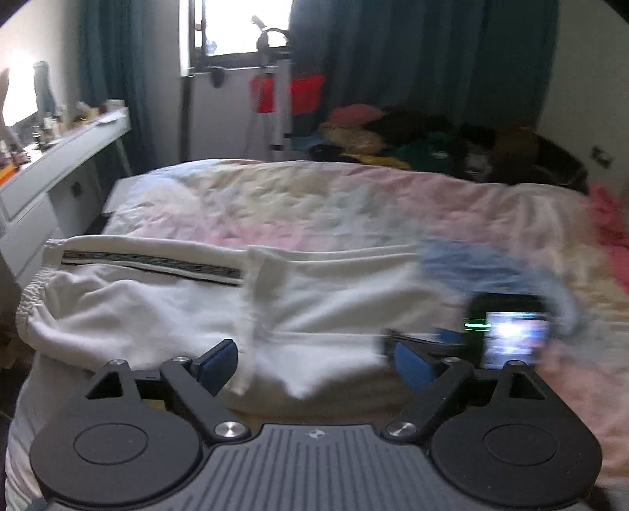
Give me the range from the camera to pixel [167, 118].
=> 1.611 m
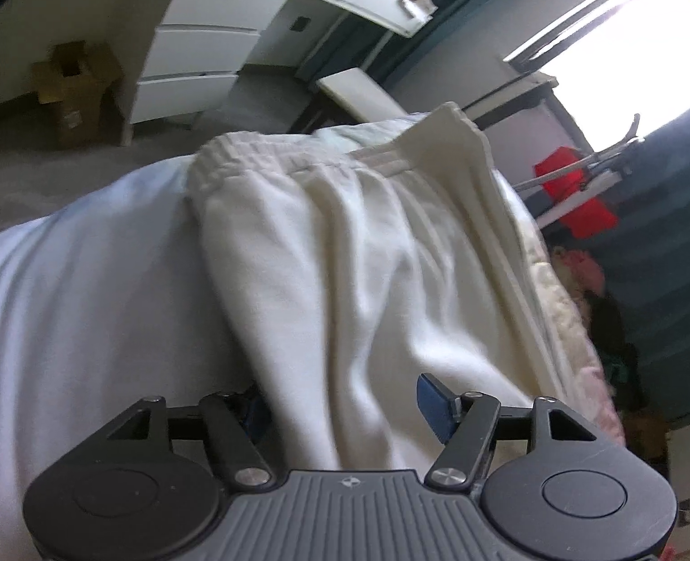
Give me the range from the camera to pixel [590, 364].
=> 0.553 m
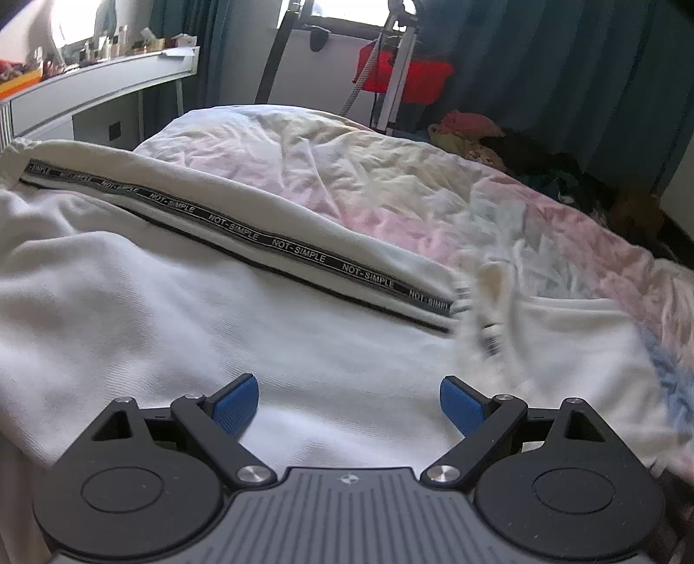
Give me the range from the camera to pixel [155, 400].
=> 0.132 m
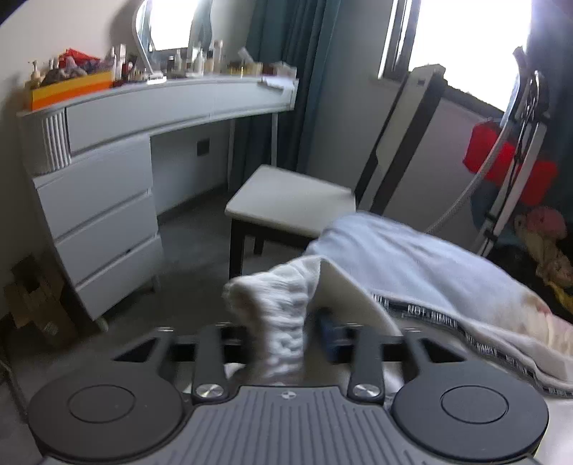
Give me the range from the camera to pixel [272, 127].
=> 1.325 m
